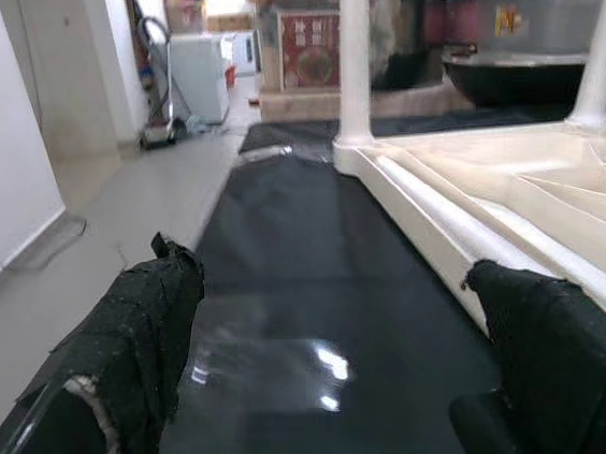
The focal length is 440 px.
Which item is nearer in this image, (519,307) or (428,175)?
(519,307)

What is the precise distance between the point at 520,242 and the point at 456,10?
3.124ft

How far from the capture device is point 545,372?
76 mm

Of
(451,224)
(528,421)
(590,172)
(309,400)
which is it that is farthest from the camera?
(590,172)

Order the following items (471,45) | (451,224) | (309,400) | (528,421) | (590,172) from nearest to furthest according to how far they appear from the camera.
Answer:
(528,421), (309,400), (451,224), (590,172), (471,45)

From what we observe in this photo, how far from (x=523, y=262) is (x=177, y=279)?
25.5 cm

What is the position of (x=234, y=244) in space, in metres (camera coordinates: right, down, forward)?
(-0.063, 0.016, 0.412)

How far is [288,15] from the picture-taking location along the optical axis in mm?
1024

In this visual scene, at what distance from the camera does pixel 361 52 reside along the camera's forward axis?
486 mm

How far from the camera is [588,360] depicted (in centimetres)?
6.6

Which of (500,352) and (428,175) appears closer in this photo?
(500,352)

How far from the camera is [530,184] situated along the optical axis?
1.341 ft

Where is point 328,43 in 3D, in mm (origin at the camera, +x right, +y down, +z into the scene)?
(61, -442, 1055)

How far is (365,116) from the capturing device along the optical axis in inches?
20.82

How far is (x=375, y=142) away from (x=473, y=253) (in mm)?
272

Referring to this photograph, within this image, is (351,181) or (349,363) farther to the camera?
(351,181)

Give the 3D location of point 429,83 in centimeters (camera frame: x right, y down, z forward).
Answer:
(33.2, -37.8, 114.9)

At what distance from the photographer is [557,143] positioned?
535mm

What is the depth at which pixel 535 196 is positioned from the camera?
1.309 ft

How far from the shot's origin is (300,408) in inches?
9.47

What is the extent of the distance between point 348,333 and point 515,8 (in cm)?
77.5

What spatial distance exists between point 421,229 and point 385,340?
11.4cm

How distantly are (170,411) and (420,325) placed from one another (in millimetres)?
234
